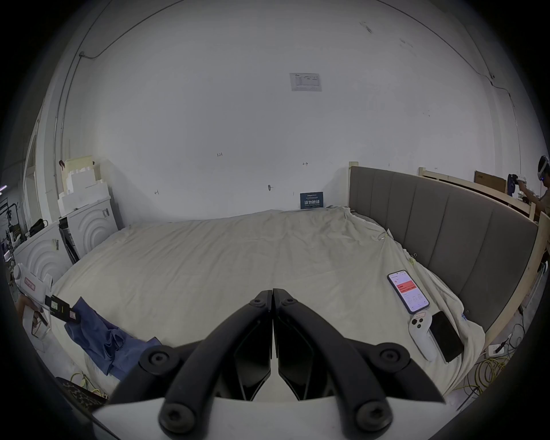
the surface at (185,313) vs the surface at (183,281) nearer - The surface at (185,313)
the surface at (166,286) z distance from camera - 46.9 cm
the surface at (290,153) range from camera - 107.9 cm
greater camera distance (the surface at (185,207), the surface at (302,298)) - The surface at (185,207)
